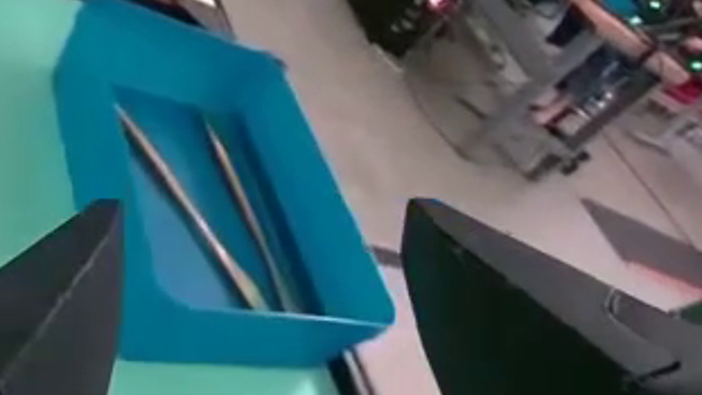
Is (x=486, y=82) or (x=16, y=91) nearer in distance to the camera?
(x=16, y=91)

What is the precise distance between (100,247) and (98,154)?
35.6cm

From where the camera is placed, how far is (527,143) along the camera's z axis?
3737mm

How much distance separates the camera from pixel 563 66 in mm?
3202

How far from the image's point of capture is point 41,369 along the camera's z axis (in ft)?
0.21

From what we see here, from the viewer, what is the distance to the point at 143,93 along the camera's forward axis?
55.7 centimetres

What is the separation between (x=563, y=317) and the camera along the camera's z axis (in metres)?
0.08

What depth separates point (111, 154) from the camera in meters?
0.41

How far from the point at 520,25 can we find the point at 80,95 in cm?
309.2

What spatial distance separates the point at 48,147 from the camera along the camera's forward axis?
0.44 m

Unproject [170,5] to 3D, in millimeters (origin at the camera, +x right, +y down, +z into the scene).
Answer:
(-171, -183, 672)

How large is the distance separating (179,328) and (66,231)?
0.981 feet

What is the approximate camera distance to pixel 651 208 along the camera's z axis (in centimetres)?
478.6

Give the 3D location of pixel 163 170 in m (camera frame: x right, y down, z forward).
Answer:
(-0.132, -0.018, 0.506)

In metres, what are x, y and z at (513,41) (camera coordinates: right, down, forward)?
(0.694, -0.684, 3.327)

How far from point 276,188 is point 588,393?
1.683ft

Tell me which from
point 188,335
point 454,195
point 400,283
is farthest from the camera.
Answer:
point 454,195

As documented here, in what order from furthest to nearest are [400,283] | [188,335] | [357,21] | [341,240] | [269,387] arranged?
[357,21]
[400,283]
[341,240]
[269,387]
[188,335]

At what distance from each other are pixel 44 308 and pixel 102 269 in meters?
0.02

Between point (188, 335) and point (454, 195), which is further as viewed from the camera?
point (454, 195)

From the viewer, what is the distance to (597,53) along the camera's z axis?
3.26m

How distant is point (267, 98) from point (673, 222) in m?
4.50

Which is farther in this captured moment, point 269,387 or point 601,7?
point 601,7
